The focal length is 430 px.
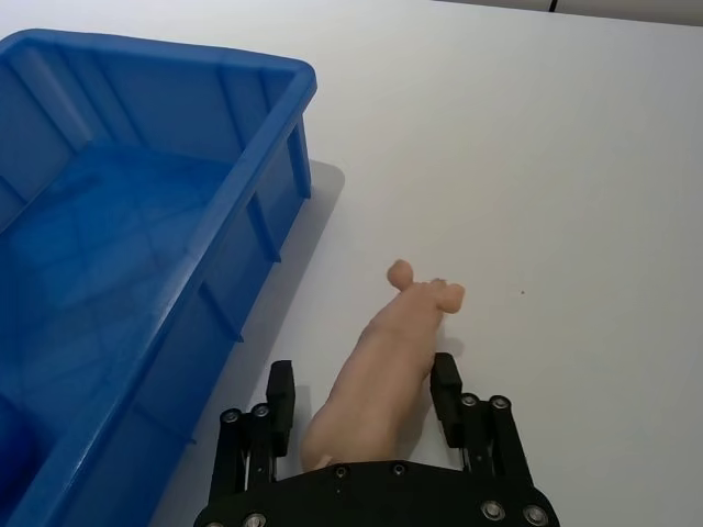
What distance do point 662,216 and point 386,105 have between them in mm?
188

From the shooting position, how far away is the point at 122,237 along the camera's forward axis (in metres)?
0.243

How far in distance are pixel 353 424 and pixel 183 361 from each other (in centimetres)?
6.9

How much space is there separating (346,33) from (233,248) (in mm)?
274

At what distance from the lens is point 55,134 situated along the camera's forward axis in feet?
0.871

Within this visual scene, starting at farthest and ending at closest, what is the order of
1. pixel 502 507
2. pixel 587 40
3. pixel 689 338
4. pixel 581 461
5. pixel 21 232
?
pixel 587 40 → pixel 21 232 → pixel 689 338 → pixel 581 461 → pixel 502 507

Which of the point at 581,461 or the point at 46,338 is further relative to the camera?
the point at 46,338

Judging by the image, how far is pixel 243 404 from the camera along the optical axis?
0.189 meters

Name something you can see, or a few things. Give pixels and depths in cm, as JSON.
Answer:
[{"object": "white table", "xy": [571, 165], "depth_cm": 27.1}, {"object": "pale pink doll", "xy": [390, 356], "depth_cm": 15.1}, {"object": "blue box", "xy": [166, 52], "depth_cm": 22.3}]

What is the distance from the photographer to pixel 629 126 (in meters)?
0.288

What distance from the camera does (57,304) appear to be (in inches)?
8.61

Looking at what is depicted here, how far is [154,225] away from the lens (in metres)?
0.248

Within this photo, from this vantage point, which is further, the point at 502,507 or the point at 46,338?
the point at 46,338

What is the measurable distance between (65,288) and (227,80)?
13.8 centimetres

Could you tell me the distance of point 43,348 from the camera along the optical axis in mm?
205

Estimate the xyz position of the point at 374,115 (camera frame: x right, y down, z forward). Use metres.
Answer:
(0.018, -0.105, 0.307)

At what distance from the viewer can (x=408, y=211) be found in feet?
0.833

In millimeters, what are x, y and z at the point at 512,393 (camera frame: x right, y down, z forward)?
(72, 57, 190)
